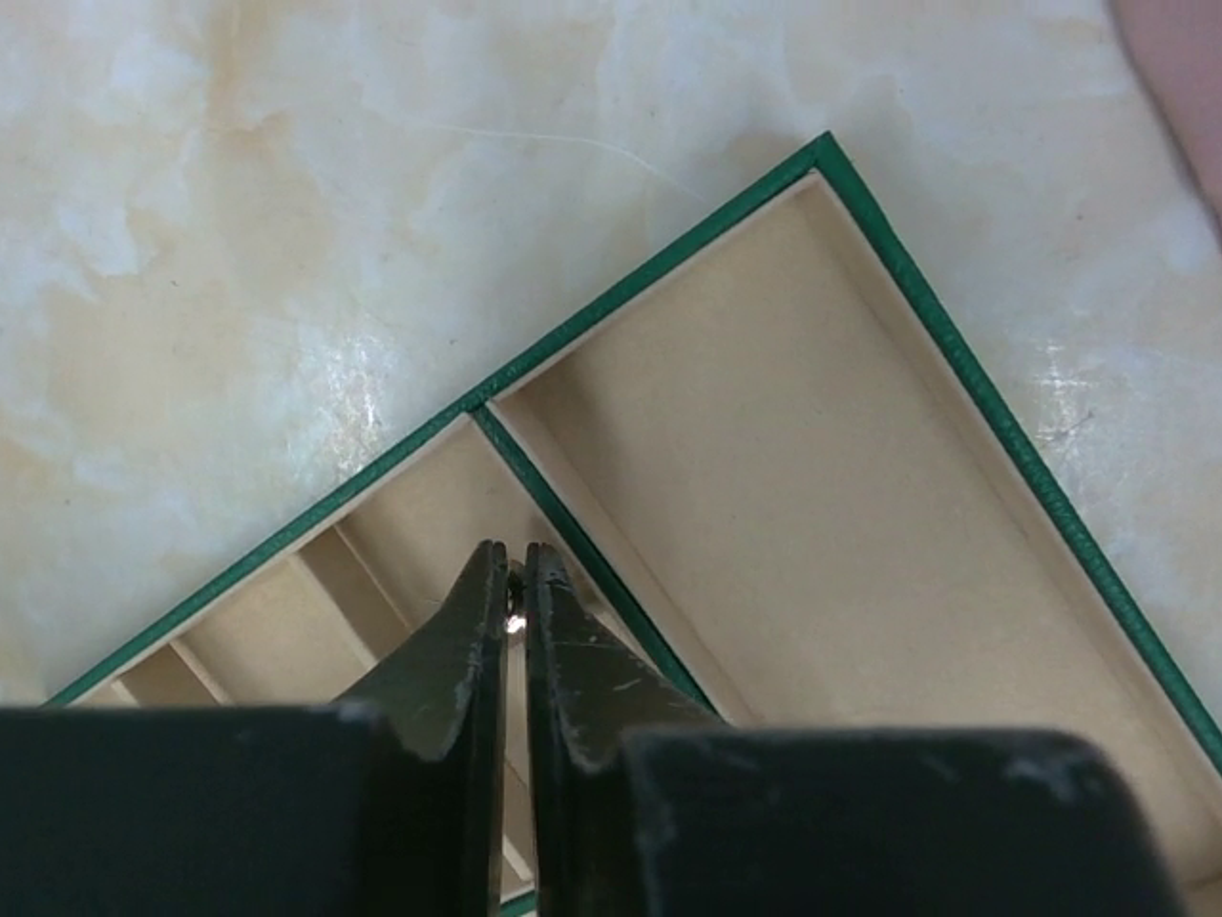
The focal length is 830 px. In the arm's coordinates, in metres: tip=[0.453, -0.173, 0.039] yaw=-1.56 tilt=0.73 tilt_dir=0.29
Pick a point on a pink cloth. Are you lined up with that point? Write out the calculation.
Pink cloth: pixel (1221, 52)
Where the gripper would land if lowered straight down: (539, 539)
Error right in the picture ≈ 0.104 m
Error up in the picture ≈ 0.083 m
Picture right, in the arm's axes = (cos(yaw), sin(yaw)) = (cos(-1.56), sin(-1.56)) = (0.011, -1.000)
Picture up, in the arm's axes = (-sin(yaw), cos(yaw)) = (1.000, 0.011)
Move = error right × picture right + error up × picture up = 0.104 × (0.011, -1.000) + 0.083 × (1.000, 0.011) = (0.084, -0.103) m
Goal = tip + move = (0.453, -0.173) + (0.084, -0.103) = (0.537, -0.276) m
Length of the move = √(0.084² + (-0.103)²) = 0.133 m
Lined up (within 0.02 m)? 0.133 ≥ 0.02, so no
